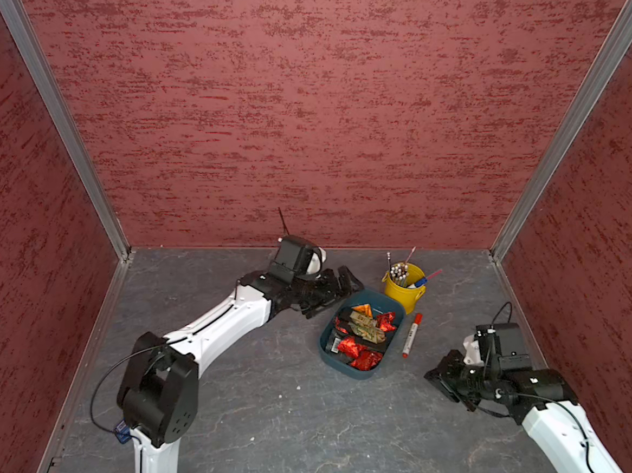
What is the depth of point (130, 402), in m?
0.52
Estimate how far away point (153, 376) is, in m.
0.55
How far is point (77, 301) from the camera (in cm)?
102.8
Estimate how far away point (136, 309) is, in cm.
109.3
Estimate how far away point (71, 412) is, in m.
0.94
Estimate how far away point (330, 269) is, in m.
0.79
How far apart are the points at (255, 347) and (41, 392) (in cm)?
49.2
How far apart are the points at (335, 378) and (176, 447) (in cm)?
45.8
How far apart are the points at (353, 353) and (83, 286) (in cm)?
73.7
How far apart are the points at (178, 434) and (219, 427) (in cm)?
37.2
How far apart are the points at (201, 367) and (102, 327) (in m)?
0.70
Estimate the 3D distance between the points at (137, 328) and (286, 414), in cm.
46.8
